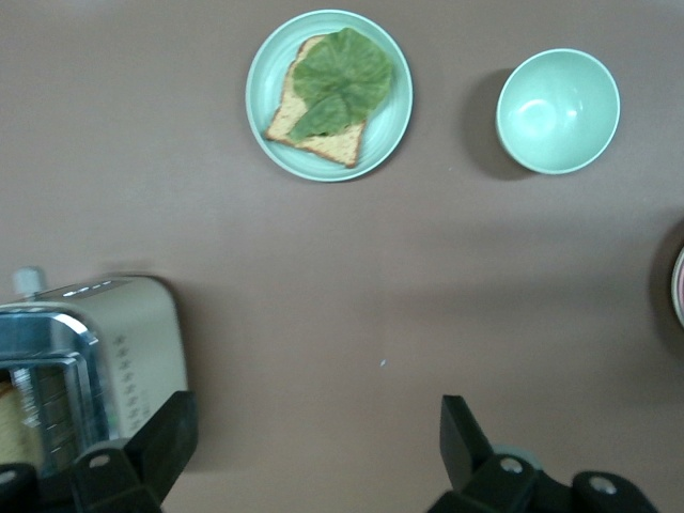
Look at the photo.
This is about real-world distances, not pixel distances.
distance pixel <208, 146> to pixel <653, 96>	554 mm
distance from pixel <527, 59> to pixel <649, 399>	471 mm
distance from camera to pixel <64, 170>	541 mm
